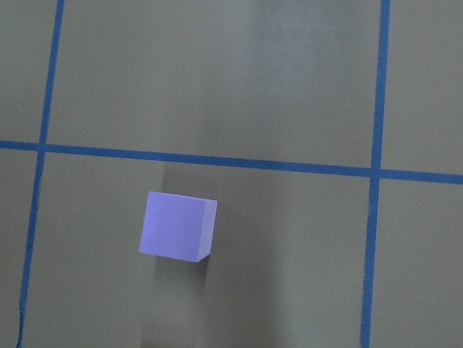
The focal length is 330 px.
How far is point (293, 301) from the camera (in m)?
0.367
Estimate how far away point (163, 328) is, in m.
0.384
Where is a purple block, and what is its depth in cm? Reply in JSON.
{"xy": [179, 221], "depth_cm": 32.9}
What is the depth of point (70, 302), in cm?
40.1
